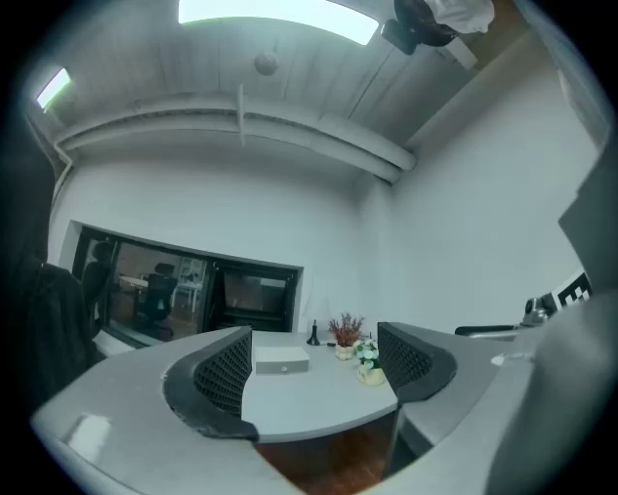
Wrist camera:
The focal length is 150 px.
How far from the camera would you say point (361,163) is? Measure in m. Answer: 1.26 meters
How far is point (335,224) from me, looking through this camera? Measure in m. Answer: 1.56 meters
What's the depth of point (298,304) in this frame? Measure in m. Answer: 1.32 meters
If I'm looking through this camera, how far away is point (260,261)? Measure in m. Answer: 1.30 meters
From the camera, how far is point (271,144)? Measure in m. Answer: 1.39 meters
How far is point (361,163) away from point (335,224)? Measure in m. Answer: 0.67 meters
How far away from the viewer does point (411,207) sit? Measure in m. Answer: 1.16 meters
